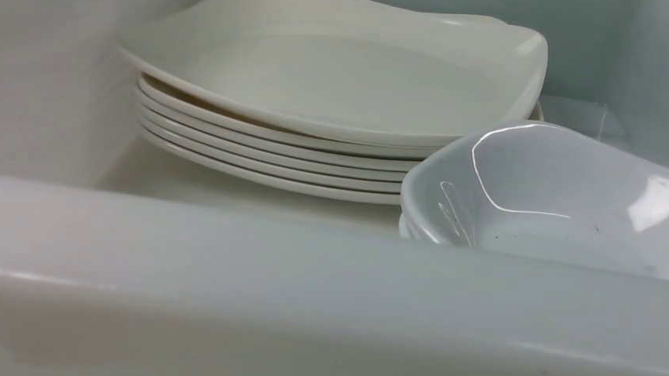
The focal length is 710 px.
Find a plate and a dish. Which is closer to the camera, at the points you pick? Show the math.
Plate: pixel (347, 69), depth ~ 47.8 cm
Dish: pixel (595, 209), depth ~ 29.6 cm
Compare the depths: 29.6 < 47.8
Closer to the camera: dish
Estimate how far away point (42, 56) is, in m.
0.346
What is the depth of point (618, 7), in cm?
55.5
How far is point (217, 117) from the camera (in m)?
0.359
